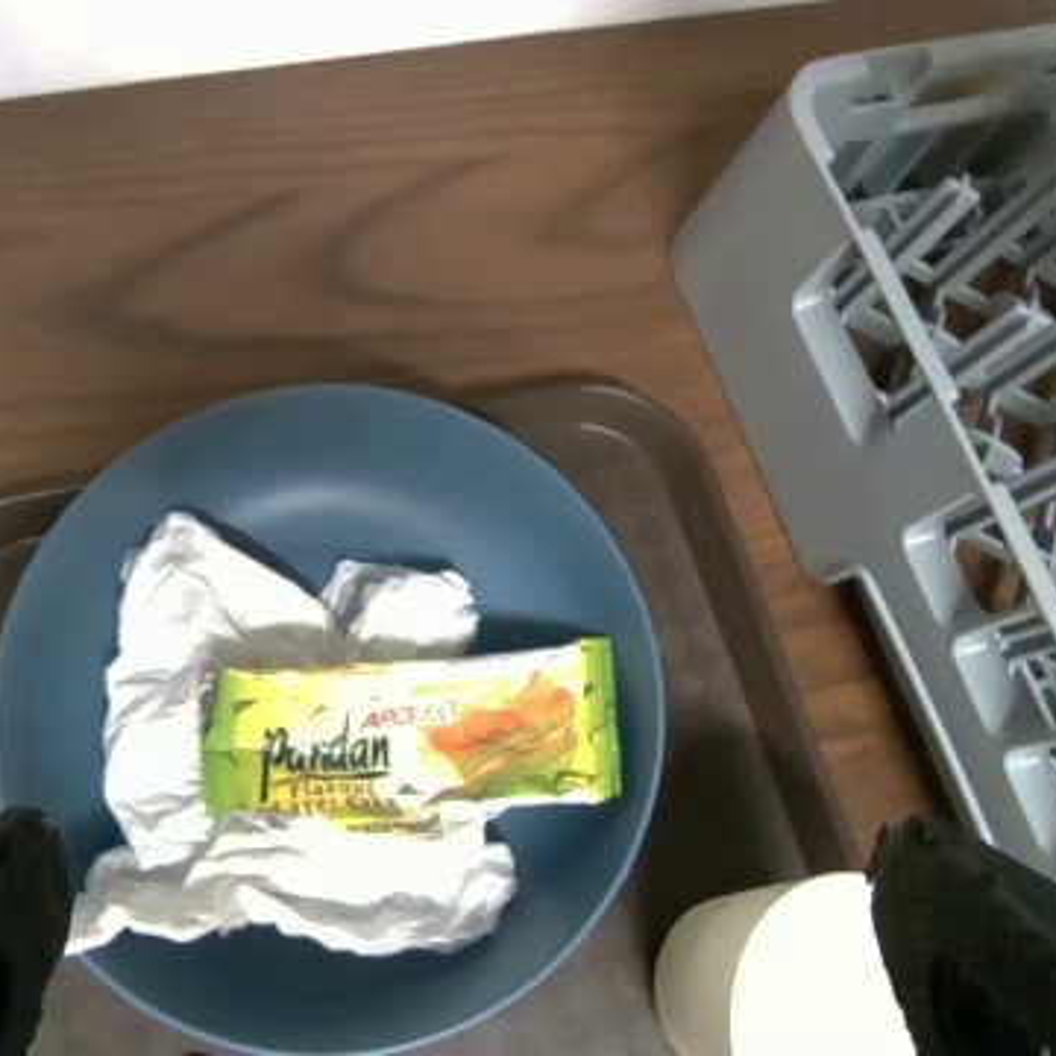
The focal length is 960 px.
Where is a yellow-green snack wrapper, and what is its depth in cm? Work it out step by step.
Pixel: (362, 746)
Endpoints: (202, 760), (615, 726)
Size in pixels = √((615 − 202)² + (760 − 726)²) = 414 px
Actual size ≈ 13.0 cm
Distance from the camera = focal length × actual size / size in pixels = 960 × 13.0 / 414 = 30.1 cm
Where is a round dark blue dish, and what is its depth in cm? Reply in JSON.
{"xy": [341, 470], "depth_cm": 33.5}
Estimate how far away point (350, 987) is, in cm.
28.3
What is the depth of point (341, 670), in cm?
29.7
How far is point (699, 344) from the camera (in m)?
0.41
